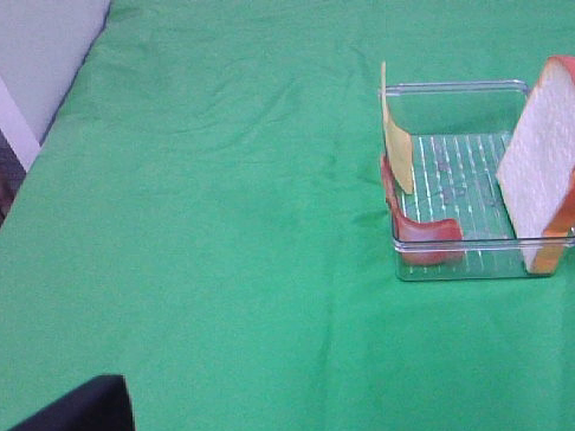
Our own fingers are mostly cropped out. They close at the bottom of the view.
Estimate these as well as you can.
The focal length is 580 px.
> How far should I advance the hand so its fingertips are level with the bread slice @ (551, 162) in cm?
29.9 centimeters
> lateral delta fingertips to the bread slice @ (551, 162)
Report lengths in cm.
right 13.4 centimeters
